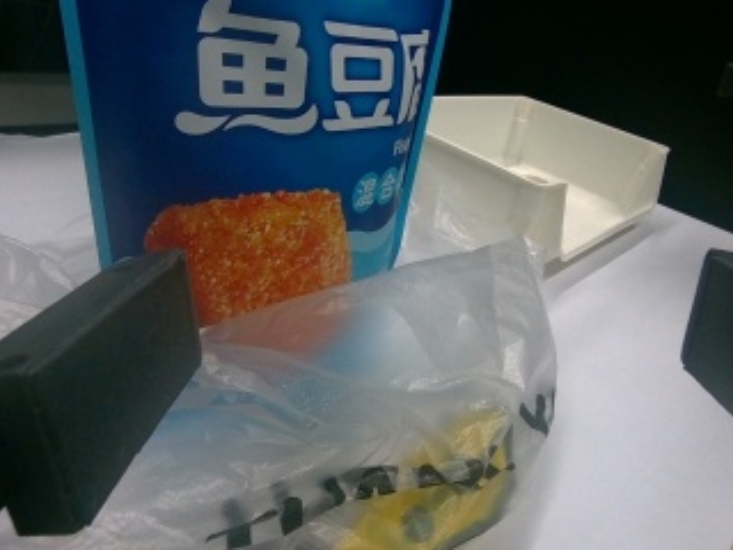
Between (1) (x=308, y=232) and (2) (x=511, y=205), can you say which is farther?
(2) (x=511, y=205)

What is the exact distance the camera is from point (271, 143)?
165 millimetres

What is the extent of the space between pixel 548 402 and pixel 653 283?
0.879 feet

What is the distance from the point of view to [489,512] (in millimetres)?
181

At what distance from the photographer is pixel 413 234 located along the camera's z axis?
0.316 metres

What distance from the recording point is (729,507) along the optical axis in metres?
0.221

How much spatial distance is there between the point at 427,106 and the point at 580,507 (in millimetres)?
188

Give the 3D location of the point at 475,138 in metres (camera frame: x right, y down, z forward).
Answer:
(0.122, -0.152, 0.547)

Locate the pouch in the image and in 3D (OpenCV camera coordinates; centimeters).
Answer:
(255, 127), at (-3.4, -4.6, 16.0)

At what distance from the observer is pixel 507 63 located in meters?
0.746

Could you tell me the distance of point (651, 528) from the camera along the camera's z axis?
0.206 m

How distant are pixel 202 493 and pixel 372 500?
0.179ft

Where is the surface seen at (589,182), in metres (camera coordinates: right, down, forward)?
(0.254, -0.106, 0.545)

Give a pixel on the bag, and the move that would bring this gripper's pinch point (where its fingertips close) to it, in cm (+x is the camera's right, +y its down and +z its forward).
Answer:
(381, 379), offset (-1.4, 3.2, 5.5)

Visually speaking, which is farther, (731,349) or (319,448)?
(319,448)

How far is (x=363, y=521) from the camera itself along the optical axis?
16.0cm

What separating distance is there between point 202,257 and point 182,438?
0.194 ft

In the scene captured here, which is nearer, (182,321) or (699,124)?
(182,321)

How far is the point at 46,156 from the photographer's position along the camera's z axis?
41.1 cm
